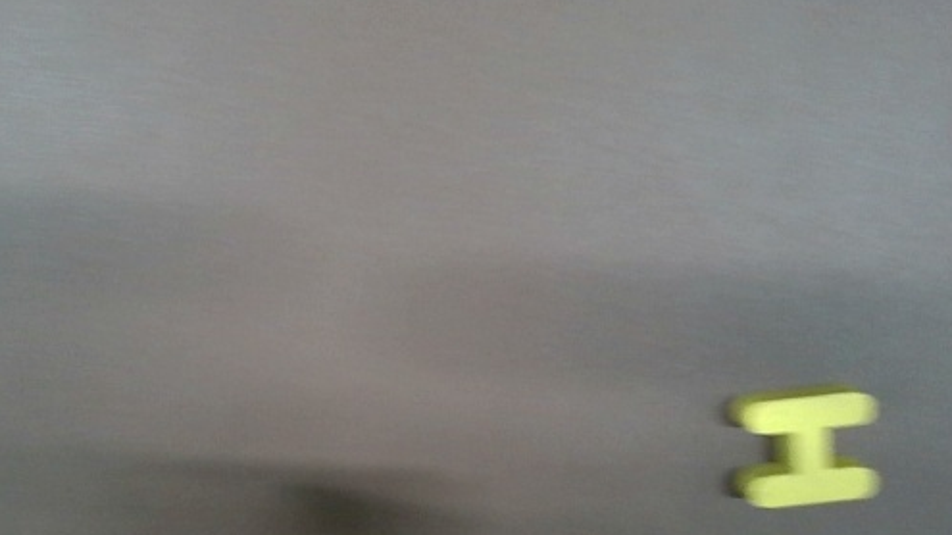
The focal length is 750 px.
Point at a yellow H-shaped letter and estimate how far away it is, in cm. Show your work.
Location: (801, 418)
Endpoints: (801, 389), (810, 503)
Span in the image = √((810 - 801)² + (503 - 389)²) = 114 px
Real span ≈ 3.0 cm
Depth = focal length × real span / span in the image = 750 × 3.0 / 114 = 19.7 cm
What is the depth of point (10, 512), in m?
0.210
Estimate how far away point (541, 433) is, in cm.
20.3
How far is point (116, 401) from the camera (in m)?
0.205
